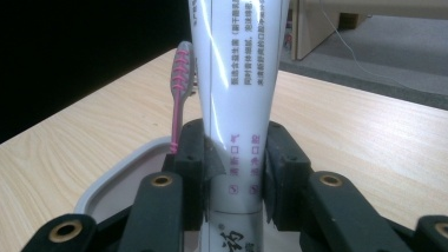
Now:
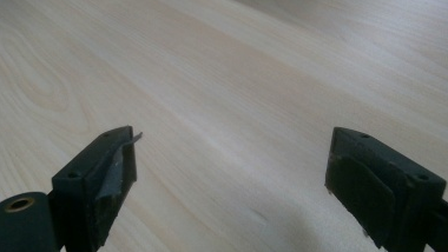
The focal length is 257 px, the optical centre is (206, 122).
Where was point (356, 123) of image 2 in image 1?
out of view
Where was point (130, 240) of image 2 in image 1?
out of view
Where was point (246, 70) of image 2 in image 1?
out of view
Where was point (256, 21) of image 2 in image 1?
out of view
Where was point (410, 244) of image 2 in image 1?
on the gripper
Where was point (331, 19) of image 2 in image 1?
out of view
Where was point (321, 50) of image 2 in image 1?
out of view
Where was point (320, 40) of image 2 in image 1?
out of view
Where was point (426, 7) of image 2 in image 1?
out of view
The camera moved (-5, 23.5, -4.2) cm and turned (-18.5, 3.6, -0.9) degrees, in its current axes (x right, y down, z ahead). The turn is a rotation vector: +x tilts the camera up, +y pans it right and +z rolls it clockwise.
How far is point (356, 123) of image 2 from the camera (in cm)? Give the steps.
Match in image 1: out of view, so can't triangulate
Depth ≈ 15.5 cm
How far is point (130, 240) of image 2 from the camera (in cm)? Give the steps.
Match in image 1: out of view, so can't triangulate
Depth ≈ 13.5 cm
